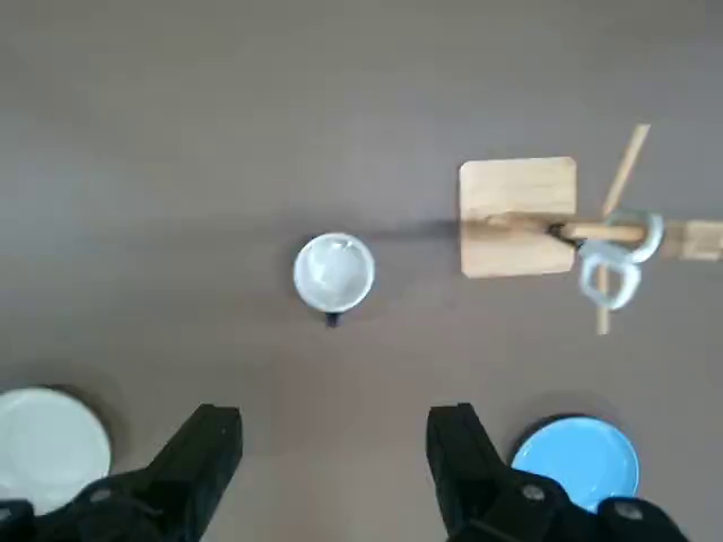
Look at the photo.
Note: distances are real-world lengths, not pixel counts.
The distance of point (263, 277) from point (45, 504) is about 48.7 cm.
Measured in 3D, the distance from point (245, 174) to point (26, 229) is 31.7 cm.
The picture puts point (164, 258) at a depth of 61.3 cm.
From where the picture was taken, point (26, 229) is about 60.3 cm away.
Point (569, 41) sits 57.8 cm from the camera.
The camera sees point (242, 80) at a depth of 57.9 cm.
